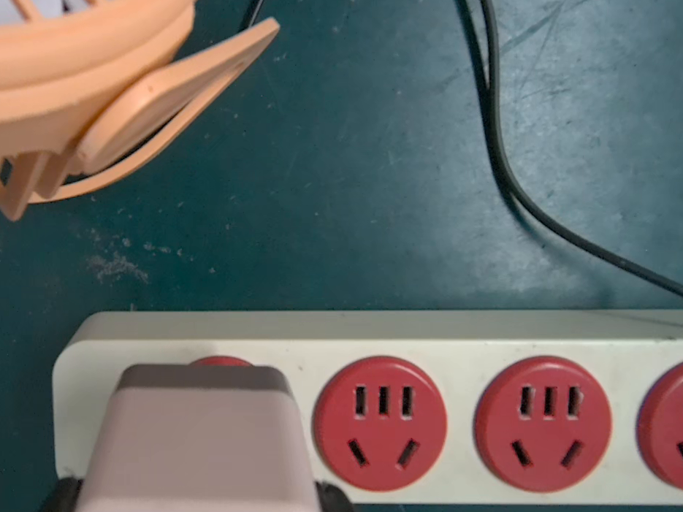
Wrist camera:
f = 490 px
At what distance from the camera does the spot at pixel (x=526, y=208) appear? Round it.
About 18 centimetres.
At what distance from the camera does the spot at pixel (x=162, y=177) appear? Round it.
About 15 centimetres.
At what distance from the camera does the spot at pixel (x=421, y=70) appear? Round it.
About 17 centimetres.
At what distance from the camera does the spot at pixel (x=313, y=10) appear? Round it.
About 16 centimetres.
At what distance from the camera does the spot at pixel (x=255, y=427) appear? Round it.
About 9 centimetres.
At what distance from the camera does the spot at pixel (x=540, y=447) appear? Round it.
About 16 centimetres.
